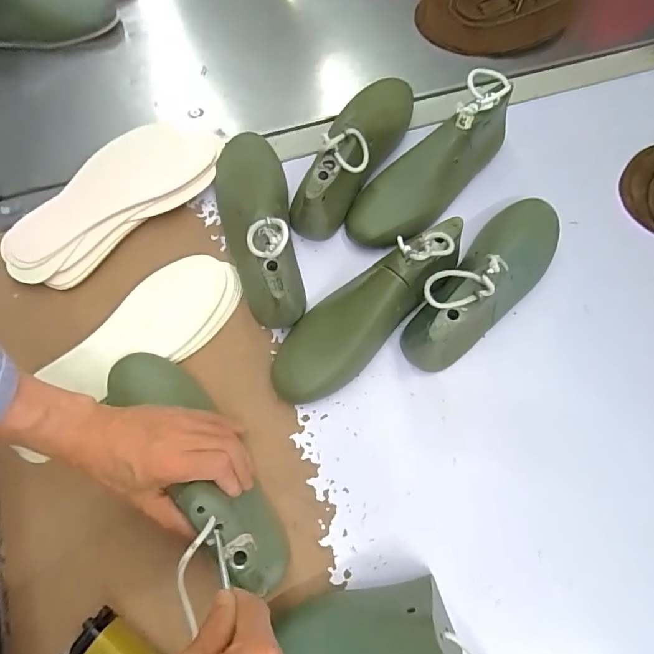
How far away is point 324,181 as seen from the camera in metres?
0.466

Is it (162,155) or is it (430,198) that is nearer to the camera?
(430,198)

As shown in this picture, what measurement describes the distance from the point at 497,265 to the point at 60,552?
474 millimetres

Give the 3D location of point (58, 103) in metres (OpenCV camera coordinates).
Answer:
(-0.378, -0.315, 0.633)

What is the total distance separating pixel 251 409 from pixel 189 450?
0.113 m

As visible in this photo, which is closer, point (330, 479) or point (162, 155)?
point (330, 479)

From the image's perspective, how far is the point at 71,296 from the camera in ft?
1.632

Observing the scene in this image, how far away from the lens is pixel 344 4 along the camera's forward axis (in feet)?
2.174

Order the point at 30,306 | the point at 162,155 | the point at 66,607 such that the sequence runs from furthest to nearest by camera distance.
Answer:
the point at 162,155, the point at 30,306, the point at 66,607

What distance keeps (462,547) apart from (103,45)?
78.1cm

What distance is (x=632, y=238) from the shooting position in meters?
0.527

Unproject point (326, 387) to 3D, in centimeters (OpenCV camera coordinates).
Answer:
(-0.1, 6.0, 44.5)

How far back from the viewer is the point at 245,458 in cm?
40.6

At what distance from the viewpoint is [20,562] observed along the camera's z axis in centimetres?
40.6

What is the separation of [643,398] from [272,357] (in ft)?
1.393

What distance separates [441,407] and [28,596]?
41.6cm

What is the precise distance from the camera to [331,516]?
1.405ft

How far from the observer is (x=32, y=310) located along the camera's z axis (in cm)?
49.2

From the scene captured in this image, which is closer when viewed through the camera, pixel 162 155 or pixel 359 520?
pixel 359 520

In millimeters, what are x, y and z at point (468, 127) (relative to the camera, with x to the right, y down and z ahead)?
(151, -212, 477)

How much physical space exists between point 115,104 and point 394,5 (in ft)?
1.370

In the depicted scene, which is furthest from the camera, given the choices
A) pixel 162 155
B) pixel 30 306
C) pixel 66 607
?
pixel 162 155

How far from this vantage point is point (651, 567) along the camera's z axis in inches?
19.08
